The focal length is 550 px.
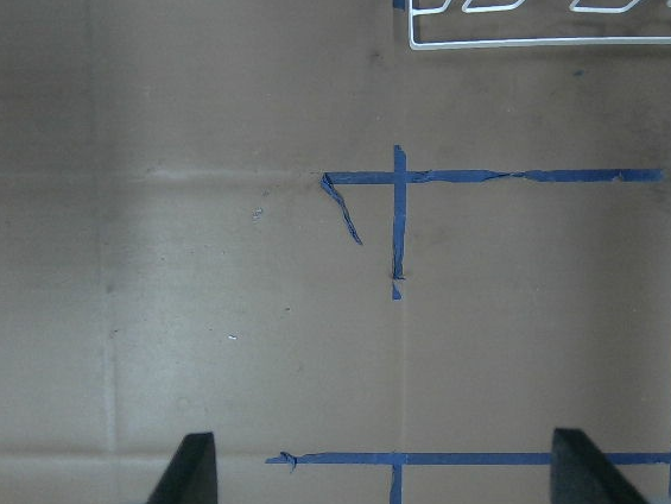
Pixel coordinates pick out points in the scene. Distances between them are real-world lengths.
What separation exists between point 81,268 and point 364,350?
0.818ft

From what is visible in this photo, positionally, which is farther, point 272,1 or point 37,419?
point 37,419

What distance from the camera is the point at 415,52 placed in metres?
0.444

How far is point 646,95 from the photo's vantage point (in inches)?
17.40

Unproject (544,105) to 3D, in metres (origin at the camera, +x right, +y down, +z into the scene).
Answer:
(0.170, -0.119, 0.445)

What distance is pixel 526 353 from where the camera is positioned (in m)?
0.466

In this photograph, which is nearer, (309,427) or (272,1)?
(272,1)

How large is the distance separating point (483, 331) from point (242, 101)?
0.277 m

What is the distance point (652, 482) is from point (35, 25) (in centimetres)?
64.6

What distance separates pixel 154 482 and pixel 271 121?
327 millimetres

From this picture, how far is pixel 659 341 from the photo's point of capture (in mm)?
461

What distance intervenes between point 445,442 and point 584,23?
14.33 inches

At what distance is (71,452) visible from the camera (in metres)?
0.486

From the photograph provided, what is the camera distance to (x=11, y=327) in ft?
1.564

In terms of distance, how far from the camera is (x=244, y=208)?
461 millimetres

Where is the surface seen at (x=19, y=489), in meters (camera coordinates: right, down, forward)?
(-0.280, 0.210, 0.491)

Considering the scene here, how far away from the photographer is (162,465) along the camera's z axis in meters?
0.485

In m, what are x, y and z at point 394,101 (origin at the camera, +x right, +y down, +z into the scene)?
(0.048, -0.123, 0.449)

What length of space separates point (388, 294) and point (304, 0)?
0.817ft

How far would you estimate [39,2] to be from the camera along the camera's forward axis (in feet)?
1.472
